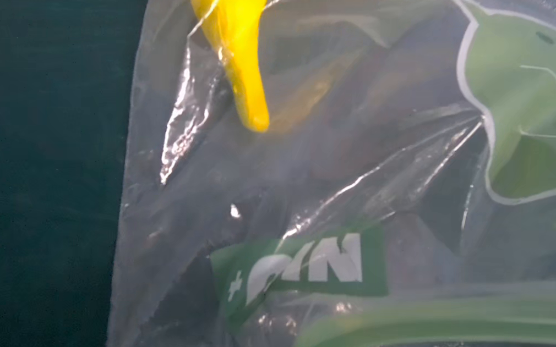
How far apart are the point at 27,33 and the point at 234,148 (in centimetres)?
7.8

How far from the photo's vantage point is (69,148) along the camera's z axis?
0.398 ft

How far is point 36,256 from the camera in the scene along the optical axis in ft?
0.369

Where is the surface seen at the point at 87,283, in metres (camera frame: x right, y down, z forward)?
(-0.057, 0.030, 0.116)

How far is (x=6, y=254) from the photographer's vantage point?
0.360 feet

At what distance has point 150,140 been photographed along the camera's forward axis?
13.2 cm

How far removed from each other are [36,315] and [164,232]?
0.040 meters

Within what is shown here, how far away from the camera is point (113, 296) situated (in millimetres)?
122

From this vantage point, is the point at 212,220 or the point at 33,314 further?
the point at 212,220

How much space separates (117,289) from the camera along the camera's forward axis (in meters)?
0.123

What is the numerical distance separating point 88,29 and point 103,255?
0.243ft

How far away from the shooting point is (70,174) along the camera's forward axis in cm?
12.0

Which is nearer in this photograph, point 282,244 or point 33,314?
point 33,314

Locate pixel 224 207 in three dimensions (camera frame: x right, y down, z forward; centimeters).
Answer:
(-1.9, 1.1, 13.7)

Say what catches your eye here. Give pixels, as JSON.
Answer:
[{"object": "zip-top bag", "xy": [393, 161]}]

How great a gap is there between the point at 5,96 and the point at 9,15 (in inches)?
1.08

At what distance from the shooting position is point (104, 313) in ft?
0.384
